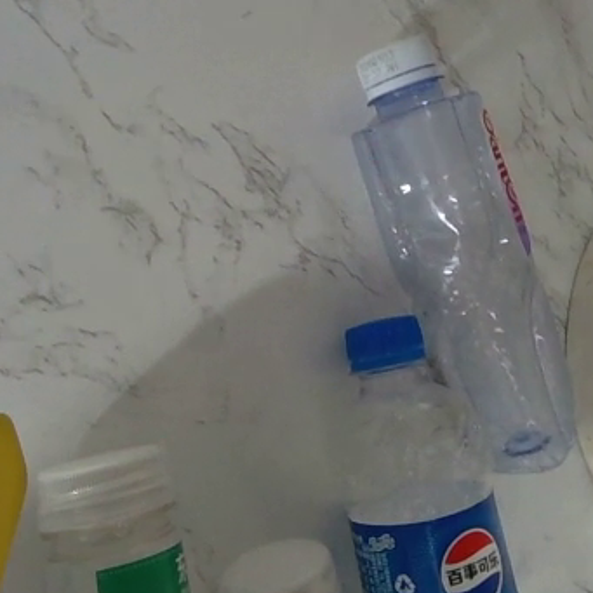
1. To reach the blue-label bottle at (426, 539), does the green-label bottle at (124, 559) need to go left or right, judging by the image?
Right.
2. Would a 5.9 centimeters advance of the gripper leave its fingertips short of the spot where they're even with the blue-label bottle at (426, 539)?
Yes.
